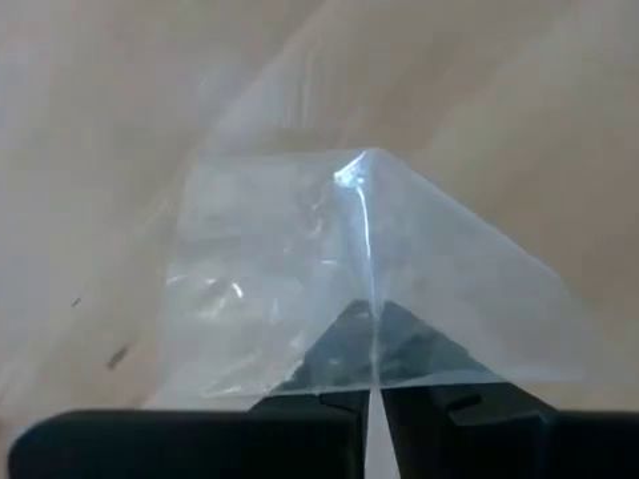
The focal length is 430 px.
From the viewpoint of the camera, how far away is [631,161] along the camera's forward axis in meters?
0.11

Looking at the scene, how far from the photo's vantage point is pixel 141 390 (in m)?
0.15

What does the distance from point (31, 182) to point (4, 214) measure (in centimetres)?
1.4

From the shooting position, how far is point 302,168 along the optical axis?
11.9 cm

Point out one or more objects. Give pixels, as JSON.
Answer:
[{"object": "clear plastic wrapper", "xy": [353, 285]}]

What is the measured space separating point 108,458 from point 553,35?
0.12 metres

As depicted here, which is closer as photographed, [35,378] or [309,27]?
[309,27]

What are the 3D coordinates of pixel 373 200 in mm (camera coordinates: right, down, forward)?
(15, -11, 121)

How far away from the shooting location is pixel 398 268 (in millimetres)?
128

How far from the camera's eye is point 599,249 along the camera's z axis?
0.12 m

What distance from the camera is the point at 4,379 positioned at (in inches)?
5.91

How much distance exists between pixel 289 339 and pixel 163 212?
55 mm

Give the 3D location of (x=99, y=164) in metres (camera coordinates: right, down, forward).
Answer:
(-0.062, -0.021, 0.122)

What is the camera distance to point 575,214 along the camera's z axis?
0.390 ft

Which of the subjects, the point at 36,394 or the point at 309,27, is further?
the point at 36,394

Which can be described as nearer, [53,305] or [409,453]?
[409,453]

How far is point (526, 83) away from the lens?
0.11 meters

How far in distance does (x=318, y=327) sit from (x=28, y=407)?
0.360 ft
